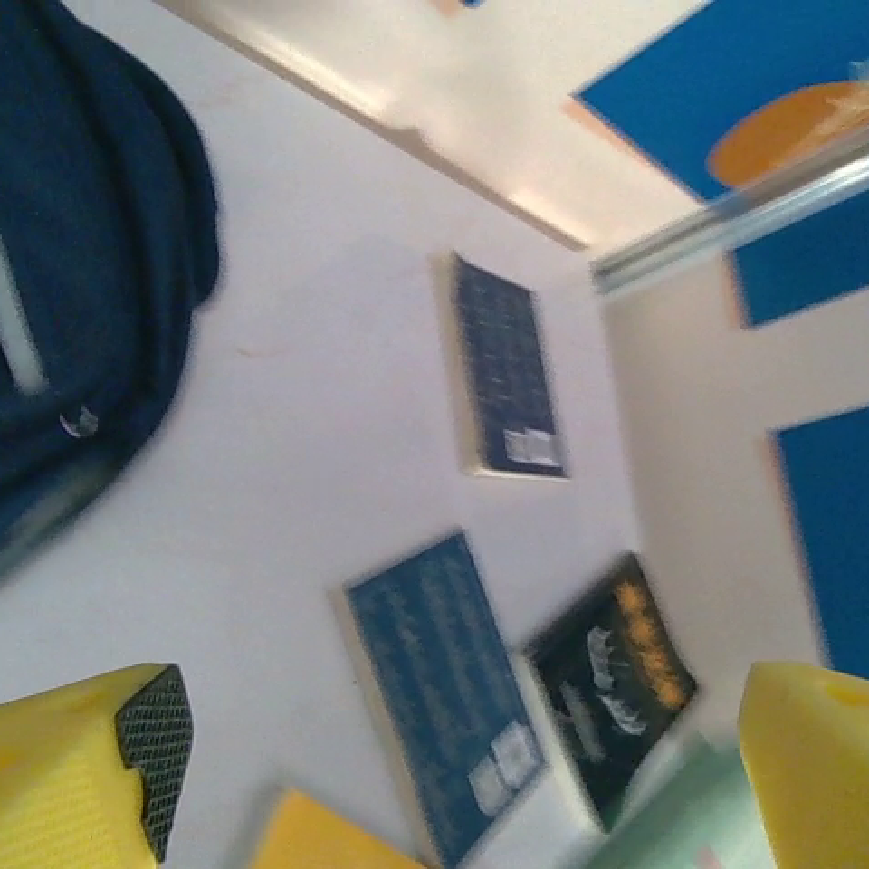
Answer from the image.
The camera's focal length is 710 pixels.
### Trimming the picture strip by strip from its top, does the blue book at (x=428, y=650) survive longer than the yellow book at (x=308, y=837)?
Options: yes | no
no

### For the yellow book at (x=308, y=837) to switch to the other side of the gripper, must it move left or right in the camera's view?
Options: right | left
right

